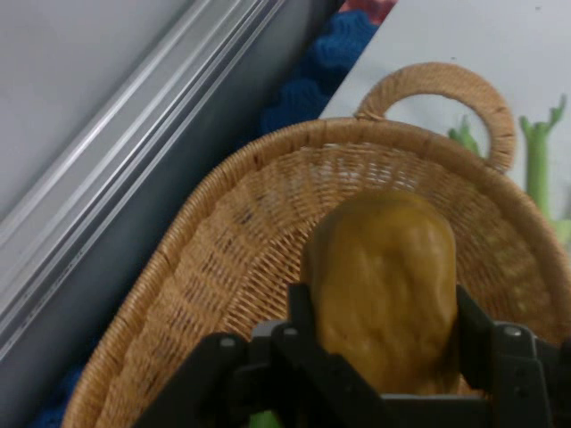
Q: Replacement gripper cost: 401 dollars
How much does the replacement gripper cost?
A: 401 dollars
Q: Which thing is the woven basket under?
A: The woven basket is under the gripper and the item it holds.
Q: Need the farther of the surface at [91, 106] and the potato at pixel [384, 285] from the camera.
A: the surface at [91, 106]
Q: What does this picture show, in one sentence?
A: It shows a close-up view of a robot gripper grasping a brownish, potato-like item above a wicker basket.
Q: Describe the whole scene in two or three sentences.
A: A dark gripper holds a rounded, brownish-yellow object over a woven basket with a looped handle. The basket rests on a pale surface with green plant-like shapes on it. A grey, metallic-looking edge runs diagonally on the left, with some blue and red material beside it.
